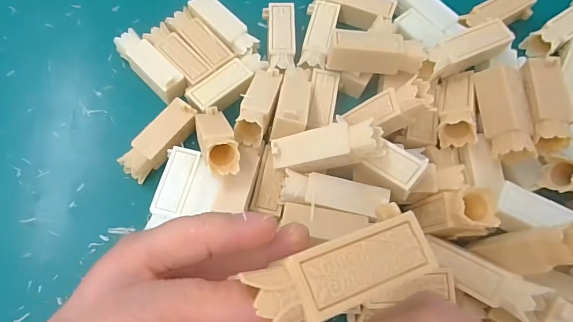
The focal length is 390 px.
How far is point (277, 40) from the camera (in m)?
0.290
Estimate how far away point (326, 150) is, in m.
0.218
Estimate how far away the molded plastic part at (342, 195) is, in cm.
23.4
